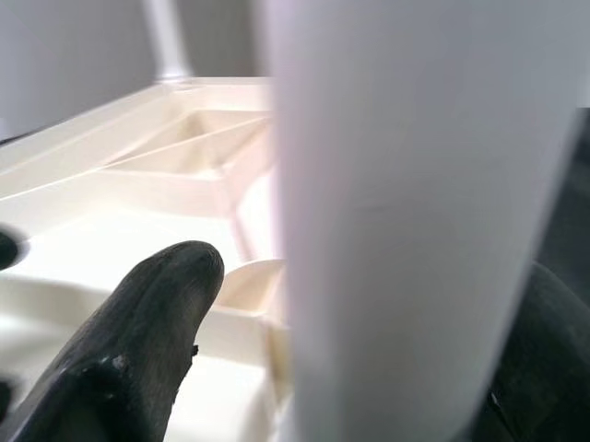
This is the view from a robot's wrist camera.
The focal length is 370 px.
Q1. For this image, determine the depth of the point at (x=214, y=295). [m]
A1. 0.097 m.

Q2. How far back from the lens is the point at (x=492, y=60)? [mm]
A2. 52 mm.

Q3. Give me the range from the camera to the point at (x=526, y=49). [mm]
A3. 51 mm.

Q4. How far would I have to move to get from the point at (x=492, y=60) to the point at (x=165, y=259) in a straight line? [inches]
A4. 2.7 in.

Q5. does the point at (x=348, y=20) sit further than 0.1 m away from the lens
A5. No.

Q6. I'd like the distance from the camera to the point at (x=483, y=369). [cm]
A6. 6.6 cm.

